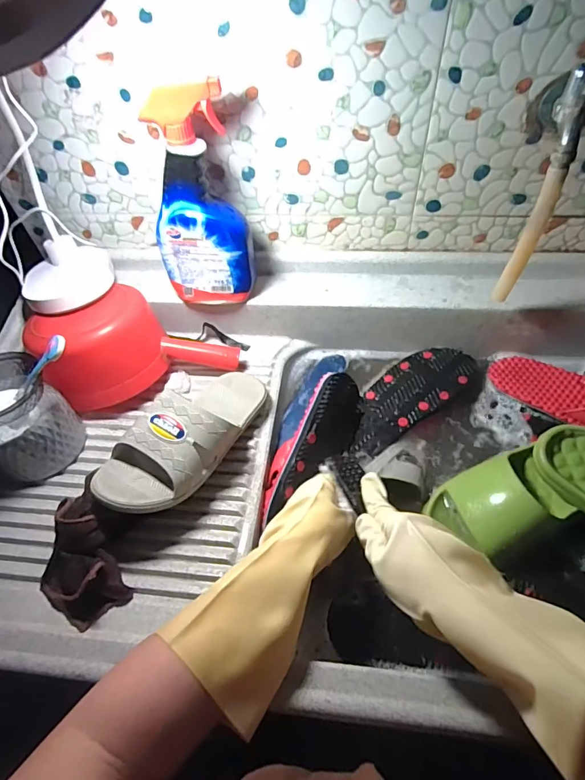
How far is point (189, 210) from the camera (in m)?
0.527
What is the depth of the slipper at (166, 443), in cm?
50.6
